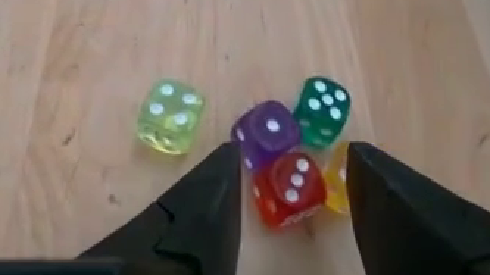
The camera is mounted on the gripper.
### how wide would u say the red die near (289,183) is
0.017 metres.

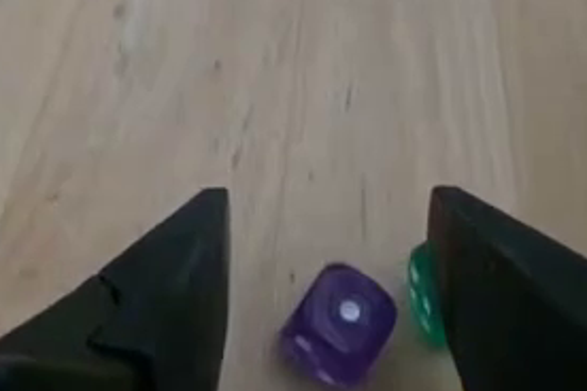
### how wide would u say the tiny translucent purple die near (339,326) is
0.014 metres.

